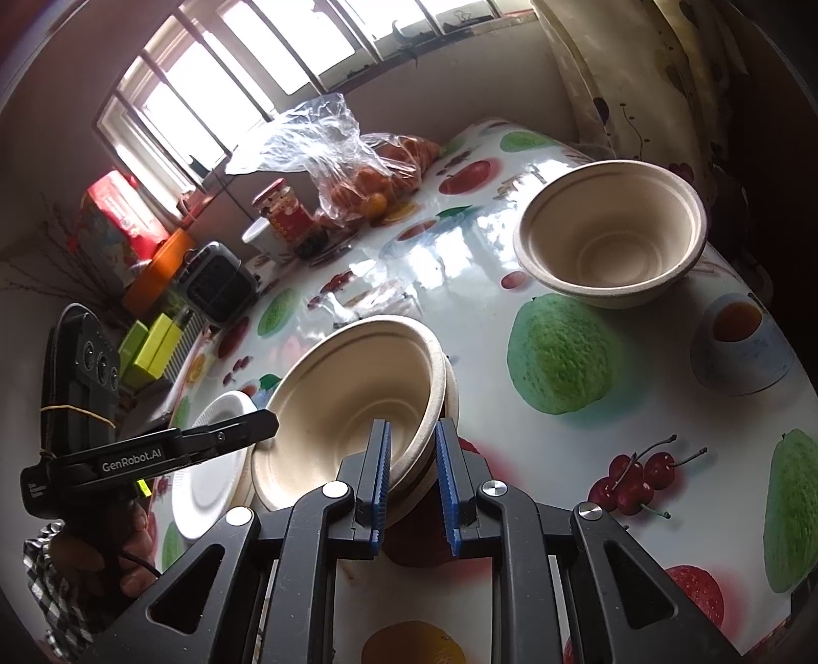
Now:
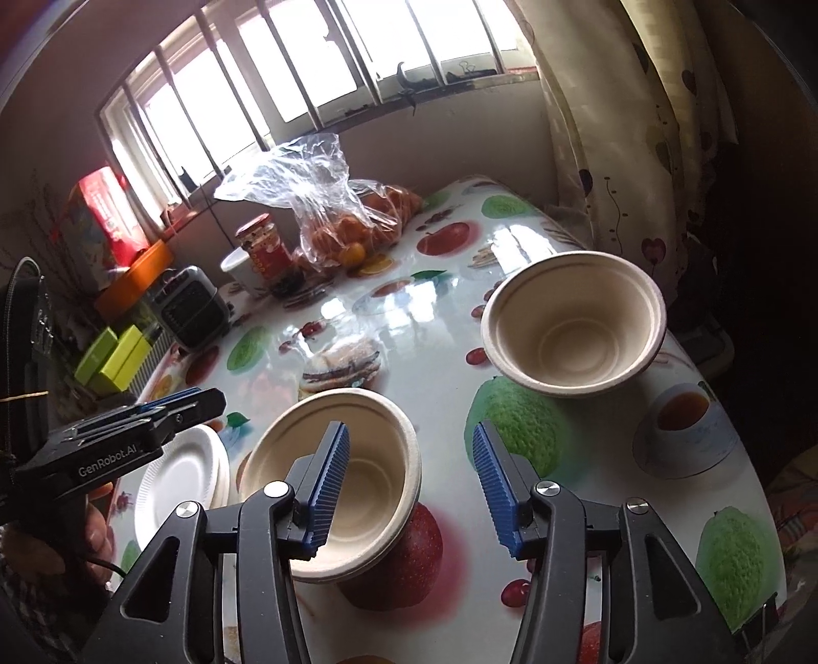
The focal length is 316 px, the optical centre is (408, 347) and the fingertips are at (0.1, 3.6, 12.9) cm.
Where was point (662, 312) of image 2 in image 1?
[701, 211]
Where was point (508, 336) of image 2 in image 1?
[542, 249]
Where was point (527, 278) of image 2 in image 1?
[554, 191]
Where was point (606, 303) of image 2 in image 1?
[640, 212]
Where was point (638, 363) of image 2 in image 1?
[683, 262]
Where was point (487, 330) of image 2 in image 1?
[519, 244]
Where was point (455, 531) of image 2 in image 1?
[505, 466]
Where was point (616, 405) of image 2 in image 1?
[667, 317]
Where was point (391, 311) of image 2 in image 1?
[418, 251]
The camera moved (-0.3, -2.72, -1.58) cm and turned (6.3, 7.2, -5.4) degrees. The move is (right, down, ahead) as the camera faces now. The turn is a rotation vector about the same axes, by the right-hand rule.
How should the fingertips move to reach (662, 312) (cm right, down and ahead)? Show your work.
Match in image 1: (701, 211)
Lens distortion: too large to triangulate
Depth ≈ 14.7 cm
Right of the camera ≈ 15.7 cm
Down from the camera ≈ -2.2 cm
Offset = (right, down, depth) - fingertips = (15.7, -2.2, 14.7) - (0.1, 3.6, 12.9) = (15.6, -5.8, 1.8) cm
Between the fingers? no
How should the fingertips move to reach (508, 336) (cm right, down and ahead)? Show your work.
Match in image 1: (542, 249)
Lens distortion: too large to triangulate
Depth ≈ 22.3 cm
Right of the camera ≈ 7.3 cm
Down from the camera ≈ -0.8 cm
Offset = (right, down, depth) - fingertips = (7.3, -0.8, 22.3) - (0.1, 3.6, 12.9) = (7.2, -4.4, 9.4) cm
Between the fingers? no
